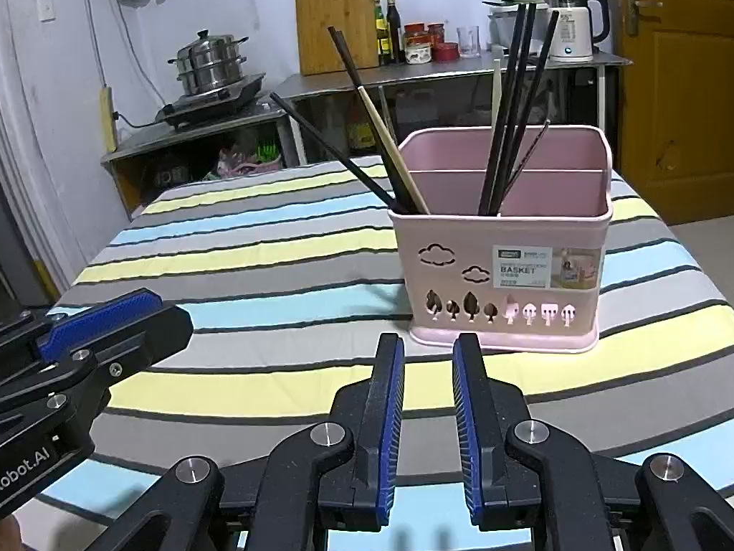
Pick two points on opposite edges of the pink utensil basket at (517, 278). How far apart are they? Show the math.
Real span ≈ 13.5 cm
Edges: (396, 238), (604, 238)
Span in pixels = 604 - 396 = 208 px
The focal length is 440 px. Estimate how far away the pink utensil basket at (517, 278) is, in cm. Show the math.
Depth = focal length · real span / span in pixels = 440 · 13.5 / 208 = 28.6 cm
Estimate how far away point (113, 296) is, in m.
0.434
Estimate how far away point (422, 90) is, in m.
1.609
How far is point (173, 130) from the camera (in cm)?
132.2
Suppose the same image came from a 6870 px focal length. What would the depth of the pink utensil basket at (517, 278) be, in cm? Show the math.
Depth = focal length · real span / span in pixels = 6870 · 13.5 / 208 = 445.9 cm
